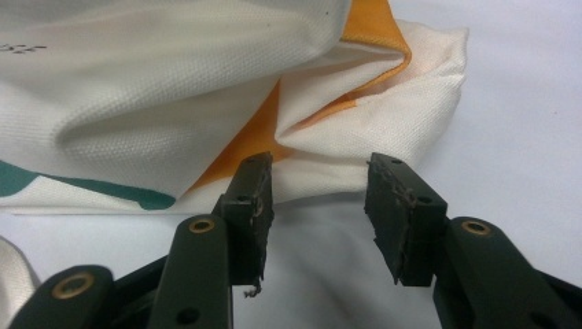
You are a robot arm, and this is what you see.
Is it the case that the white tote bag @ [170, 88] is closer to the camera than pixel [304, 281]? Yes.
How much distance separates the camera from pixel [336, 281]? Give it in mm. 112 mm.
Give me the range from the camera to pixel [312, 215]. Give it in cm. 12.9 cm.
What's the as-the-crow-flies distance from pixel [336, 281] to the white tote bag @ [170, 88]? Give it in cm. 8.8 cm.
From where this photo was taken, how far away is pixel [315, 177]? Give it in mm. 119 mm.
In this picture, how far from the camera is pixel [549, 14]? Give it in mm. 206 mm.
